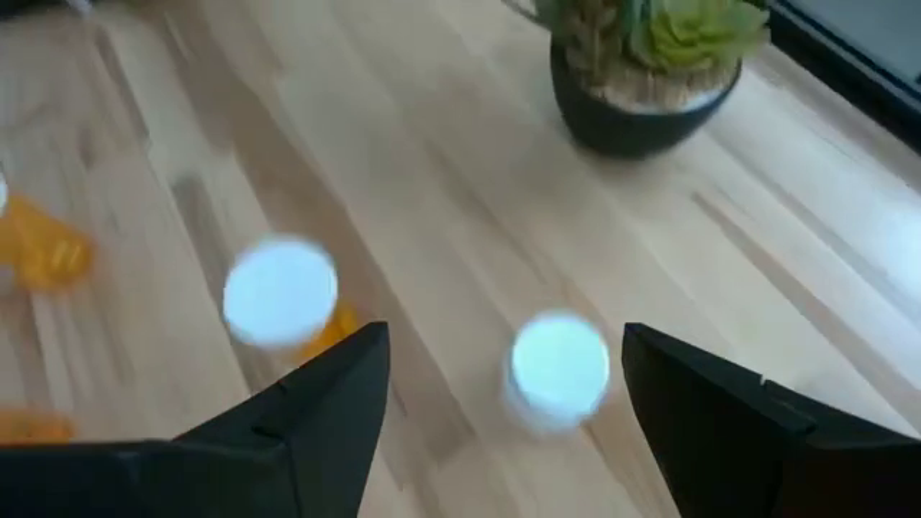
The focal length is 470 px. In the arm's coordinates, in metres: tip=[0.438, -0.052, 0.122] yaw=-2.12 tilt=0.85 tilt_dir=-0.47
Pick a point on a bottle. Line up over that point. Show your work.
Bottle: at (559, 364)
Spot straight below the gripper: (515, 396)
Error right in the picture ≈ 0.015 m
Error up in the picture ≈ 0.009 m
Picture right, in the arm's axes = (cos(yaw), sin(yaw)) = (cos(-2.12), sin(-2.12)) = (-0.522, -0.853)
Picture up, in the arm's axes = (-sin(yaw), cos(yaw)) = (0.853, -0.522)
Move = error right × picture right + error up × picture up = 0.015 × (-0.522, -0.853) + 0.009 × (0.853, -0.522) = (0.000, -0.017) m
New position = tip + move = (0.438, -0.052) + (0.000, -0.017) = (0.438, -0.069) m
Distance to move = √(0.000² + (-0.017)²) = 0.017 m
Already lined up (within 0.02 m)? 0.017 < 0.02, so yes
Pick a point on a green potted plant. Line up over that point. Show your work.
Green potted plant: at (649, 58)
Spot straight below the gripper: (515, 396)
Error right in the picture ≈ 0.074 m
Error up in the picture ≈ 0.164 m
Picture right, in the arm's axes = (cos(yaw), sin(yaw)) = (cos(-2.12), sin(-2.12)) = (-0.522, -0.853)
Picture up, in the arm's axes = (-sin(yaw), cos(yaw)) = (0.853, -0.522)
Move = error right × picture right + error up × picture up = 0.074 × (-0.522, -0.853) + 0.164 × (0.853, -0.522) = (0.101, -0.149) m
New position = tip + move = (0.438, -0.052) + (0.101, -0.149) = (0.539, -0.201) m
Distance to move = √(0.101² + (-0.149)²) = 0.180 m
Already lined up (within 0.02 m)? 0.180 ≥ 0.02, so no
